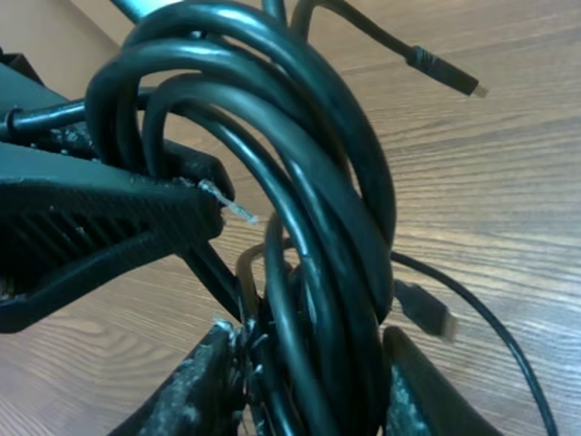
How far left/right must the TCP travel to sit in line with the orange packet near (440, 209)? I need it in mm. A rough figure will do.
Not visible

